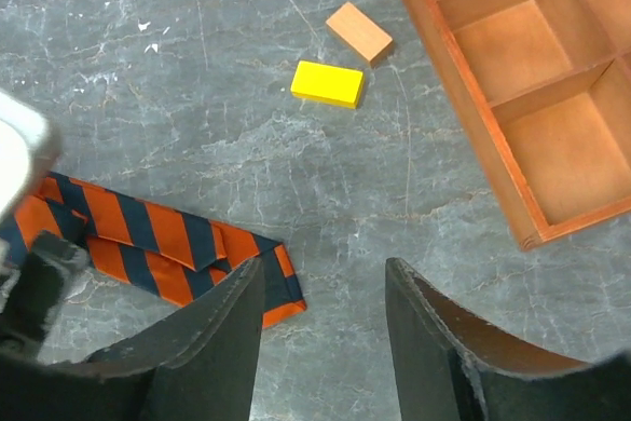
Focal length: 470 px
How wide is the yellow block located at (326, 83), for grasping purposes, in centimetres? about 2.7 cm
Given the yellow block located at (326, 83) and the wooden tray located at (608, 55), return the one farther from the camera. the yellow block
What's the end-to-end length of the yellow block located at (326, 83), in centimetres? about 5.2 cm
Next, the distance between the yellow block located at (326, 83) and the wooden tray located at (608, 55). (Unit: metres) about 0.182 m
